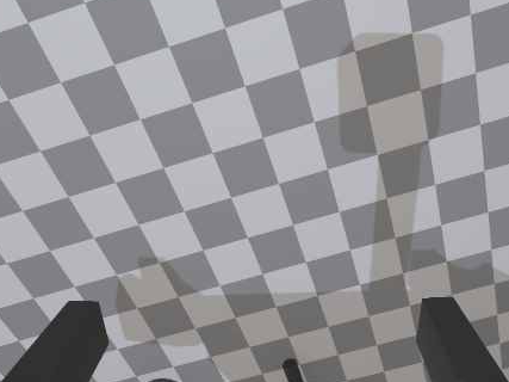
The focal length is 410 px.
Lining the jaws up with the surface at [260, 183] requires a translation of 0.00 m left and 0.03 m up.
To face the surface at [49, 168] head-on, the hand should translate 0.08 m left and 0.04 m up.
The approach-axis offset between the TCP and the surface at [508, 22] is 0.04 m.
